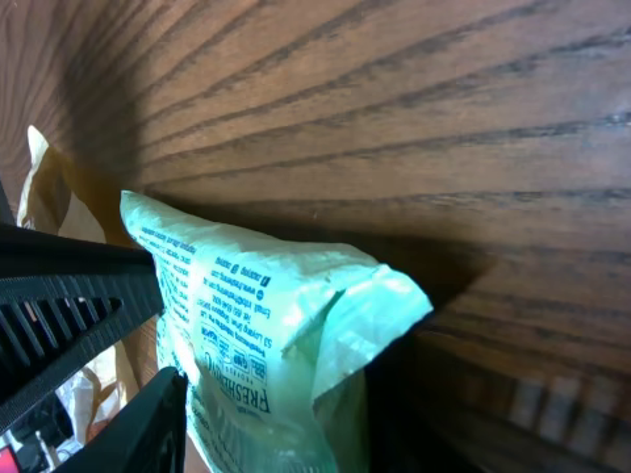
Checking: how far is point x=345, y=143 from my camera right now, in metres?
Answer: About 0.084m
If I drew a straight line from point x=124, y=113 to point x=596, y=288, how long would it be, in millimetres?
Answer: About 152mm
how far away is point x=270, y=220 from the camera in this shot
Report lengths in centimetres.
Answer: About 10.8cm
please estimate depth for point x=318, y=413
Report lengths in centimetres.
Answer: About 7.2cm
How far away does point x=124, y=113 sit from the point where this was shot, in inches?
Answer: About 6.0in
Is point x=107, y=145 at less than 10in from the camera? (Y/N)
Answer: Y
